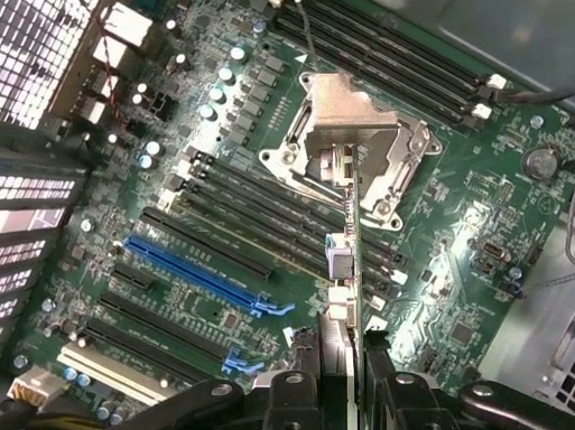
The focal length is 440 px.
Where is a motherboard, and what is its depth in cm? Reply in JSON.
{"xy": [186, 276], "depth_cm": 27.9}
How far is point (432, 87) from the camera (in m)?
0.28
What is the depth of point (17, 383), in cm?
26.4
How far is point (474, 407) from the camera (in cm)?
9.8
